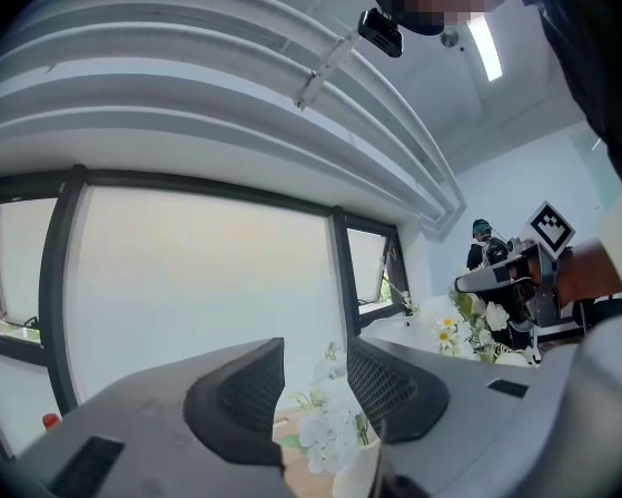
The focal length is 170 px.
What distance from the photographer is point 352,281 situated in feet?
3.791

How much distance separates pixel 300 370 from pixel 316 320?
32.4cm

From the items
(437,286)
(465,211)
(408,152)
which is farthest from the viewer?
(465,211)

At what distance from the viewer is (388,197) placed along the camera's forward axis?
1.277 m

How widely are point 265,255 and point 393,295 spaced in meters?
1.462

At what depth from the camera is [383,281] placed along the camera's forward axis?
1761mm

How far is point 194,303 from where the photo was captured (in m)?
0.677

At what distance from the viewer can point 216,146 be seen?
59.7 centimetres

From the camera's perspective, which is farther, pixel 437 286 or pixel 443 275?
pixel 443 275

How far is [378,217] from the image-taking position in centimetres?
153.4

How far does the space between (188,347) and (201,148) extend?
0.880 meters

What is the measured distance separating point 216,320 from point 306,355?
566mm

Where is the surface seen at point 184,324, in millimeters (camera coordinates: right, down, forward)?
(-584, 341, 623)

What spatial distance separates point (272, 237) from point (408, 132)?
1.072 metres

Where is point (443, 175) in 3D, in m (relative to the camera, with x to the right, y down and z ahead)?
(1.188, -0.679, 1.222)

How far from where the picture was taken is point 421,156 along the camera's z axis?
86.95 inches

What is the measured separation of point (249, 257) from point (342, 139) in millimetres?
880

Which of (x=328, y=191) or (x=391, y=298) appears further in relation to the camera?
(x=391, y=298)

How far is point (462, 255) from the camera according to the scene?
1780 mm

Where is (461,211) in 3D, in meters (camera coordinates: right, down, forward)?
(2.045, -0.543, 1.817)

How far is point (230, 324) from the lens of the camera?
29.29 inches

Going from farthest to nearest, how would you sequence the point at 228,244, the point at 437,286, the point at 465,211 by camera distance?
the point at 465,211
the point at 437,286
the point at 228,244
